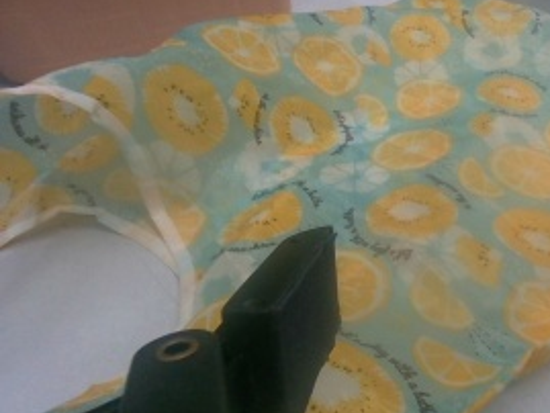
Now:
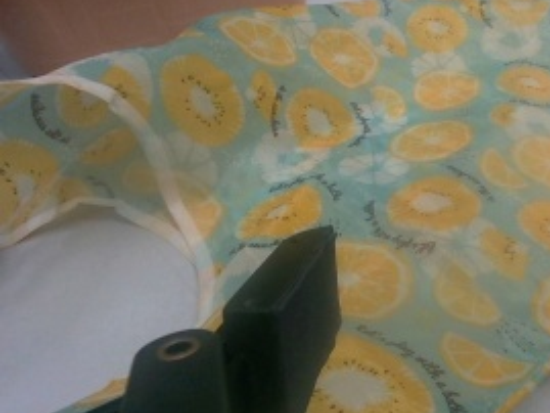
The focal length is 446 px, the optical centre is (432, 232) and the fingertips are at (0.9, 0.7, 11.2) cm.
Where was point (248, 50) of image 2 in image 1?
[231, 58]
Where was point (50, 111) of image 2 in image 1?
[29, 119]
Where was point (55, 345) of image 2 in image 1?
[34, 353]
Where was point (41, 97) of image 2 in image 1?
[21, 105]
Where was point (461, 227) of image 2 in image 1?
[437, 235]
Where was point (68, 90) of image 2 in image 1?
[48, 99]
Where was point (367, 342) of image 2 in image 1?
[342, 343]
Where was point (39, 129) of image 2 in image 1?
[18, 136]
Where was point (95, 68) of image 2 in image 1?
[76, 78]
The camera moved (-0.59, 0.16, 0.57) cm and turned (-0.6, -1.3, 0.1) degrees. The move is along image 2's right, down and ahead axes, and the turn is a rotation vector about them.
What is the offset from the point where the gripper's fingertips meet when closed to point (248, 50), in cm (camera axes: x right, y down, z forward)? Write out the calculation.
Match in image 1: (231, 58)
Lens distortion: small
With the camera's turn undone = (231, 58) rotated by (0.6, 1.3, -0.1) degrees = (242, 55)
Disparity in x = 242 - 248 = -6 px, too small to triangulate
Depth: about 27.1 cm
Right of the camera: about -11.3 cm
Down from the camera: about -11.2 cm
Offset = (right, down, depth) - fingertips = (-11.3, -11.2, 27.1) - (0.9, 0.7, 11.2) = (-12.2, -11.9, 15.9) cm
Would the fingertips close on that exact spot? no
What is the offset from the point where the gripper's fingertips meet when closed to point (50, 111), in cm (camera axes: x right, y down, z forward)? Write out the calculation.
Match in image 1: (29, 119)
Lens distortion: small
With the camera's turn undone = (29, 119) rotated by (0.6, 1.3, -0.1) degrees = (46, 117)
Disparity in y = 117 - 111 = 6 px, too small to triangulate
Depth: about 21.4 cm
Right of the camera: about -18.6 cm
Down from the camera: about -5.9 cm
Offset = (right, down, depth) - fingertips = (-18.6, -5.9, 21.4) - (0.9, 0.7, 11.2) = (-19.5, -6.6, 10.2) cm
Would the fingertips close on that exact spot? no
